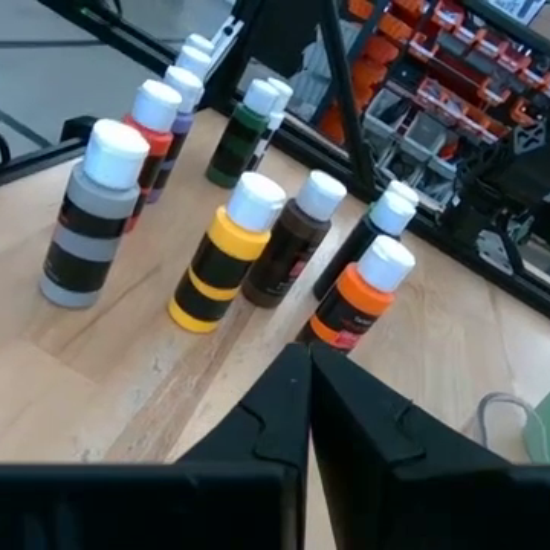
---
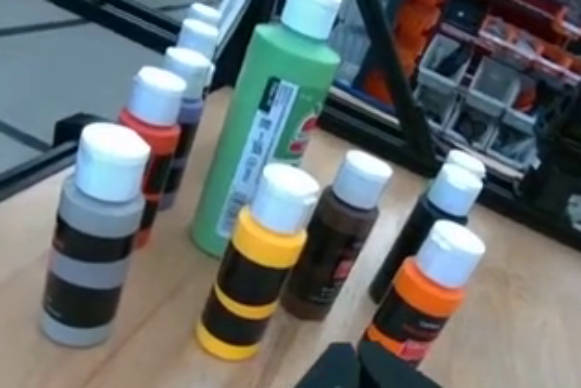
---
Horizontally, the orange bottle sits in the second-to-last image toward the right.
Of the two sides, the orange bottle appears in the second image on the right.
